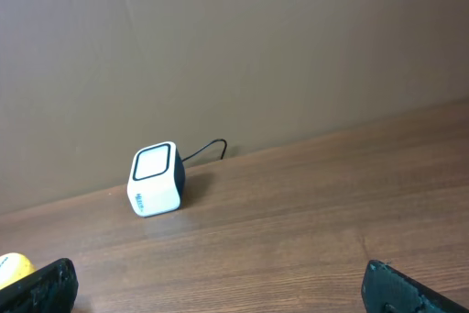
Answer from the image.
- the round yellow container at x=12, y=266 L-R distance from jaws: left: 24.0 centimetres
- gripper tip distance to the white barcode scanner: 43.1 centimetres
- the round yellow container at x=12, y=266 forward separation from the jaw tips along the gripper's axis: 18.6 centimetres
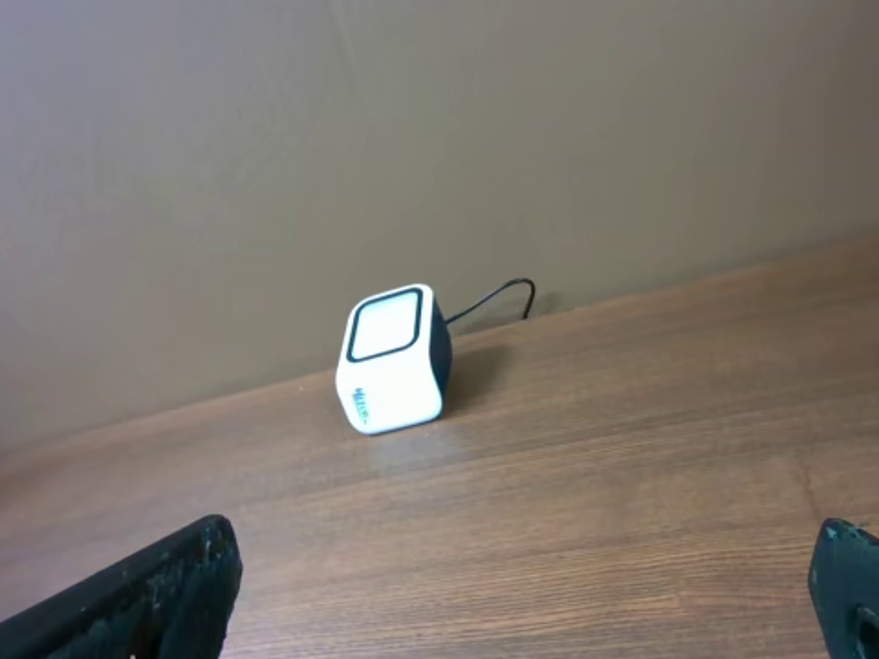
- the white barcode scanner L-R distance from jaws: left: 11.1 centimetres
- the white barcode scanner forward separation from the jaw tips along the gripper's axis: 37.9 centimetres
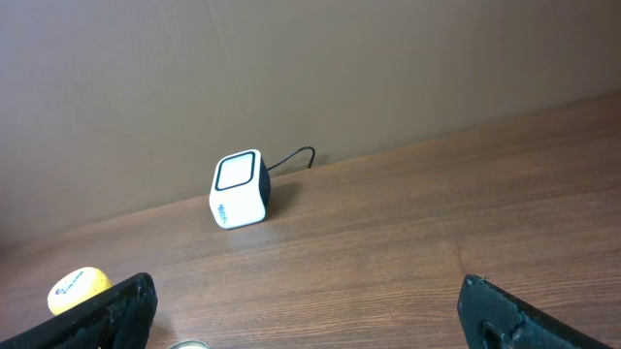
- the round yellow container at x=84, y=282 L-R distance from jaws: left: 24.2 centimetres
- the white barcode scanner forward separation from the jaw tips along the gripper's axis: 38.5 centimetres
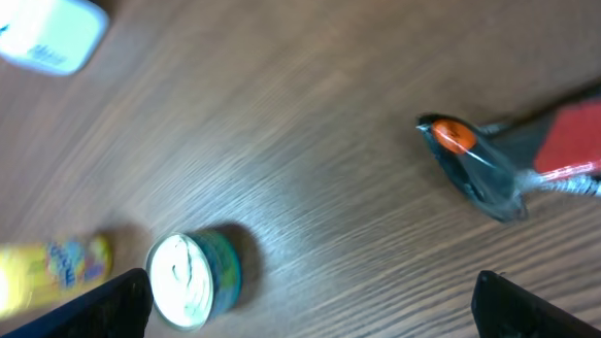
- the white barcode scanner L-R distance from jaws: left: 25.6 centimetres
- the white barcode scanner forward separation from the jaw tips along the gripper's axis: 26.8 centimetres
